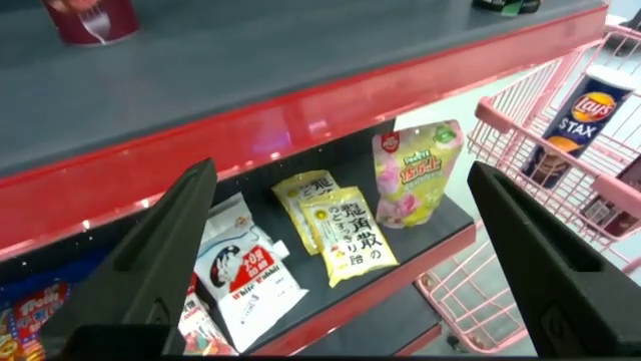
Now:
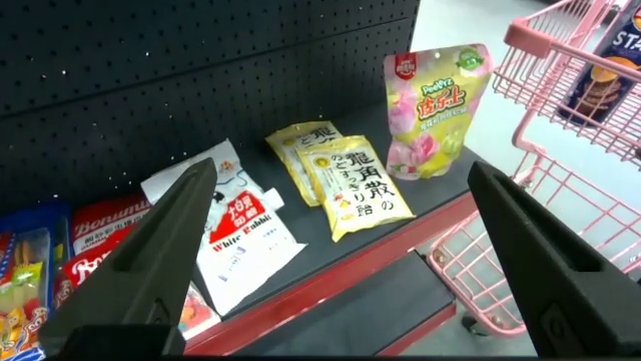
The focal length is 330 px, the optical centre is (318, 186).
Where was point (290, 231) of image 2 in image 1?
[295, 278]
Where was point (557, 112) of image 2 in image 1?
[518, 175]
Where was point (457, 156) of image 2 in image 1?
[436, 207]
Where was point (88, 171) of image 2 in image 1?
[125, 226]
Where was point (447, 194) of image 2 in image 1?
[427, 241]
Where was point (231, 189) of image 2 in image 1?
[246, 242]
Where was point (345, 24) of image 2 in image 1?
hidden
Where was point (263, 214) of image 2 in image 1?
[273, 265]
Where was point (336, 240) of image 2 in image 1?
[332, 286]
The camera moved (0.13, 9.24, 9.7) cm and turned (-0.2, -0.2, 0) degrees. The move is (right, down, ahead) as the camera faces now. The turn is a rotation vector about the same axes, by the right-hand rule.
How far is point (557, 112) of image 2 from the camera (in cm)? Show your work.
Same point in image 1: (518, 175)
Lens distortion: small
Corrected for the turn = (518, 175) rotated by (0.2, 0.2, 0) degrees = (520, 174)
Parallax in y = 174 - 112 = 62 px
Pixels from centre = 174 - 186 = -12 px
Depth = (focal length · move down - pixels from centre · move ahead) / parallax = (330 · 9.24 - (-12) · 9.7) / 62 = (3049.2 - (-116.4)) / 62 = 3165.6 / 62 = 51.1 cm
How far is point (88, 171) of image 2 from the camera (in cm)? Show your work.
Same point in image 1: (125, 226)
Lens distortion: small
Corrected for the turn = (125, 226) rotated by (0.2, 0.2, 0) degrees = (127, 225)
Parallax in y = 225 - 171 = 54 px
Pixels from centre = 225 - 186 = 39 px
Depth = (focal length · move down - pixels from centre · move ahead) / parallax = (330 · 9.24 - 39 · 9.7) / 54 = (3049.2 - 378.3) / 54 = 2670.9 / 54 = 49.5 cm
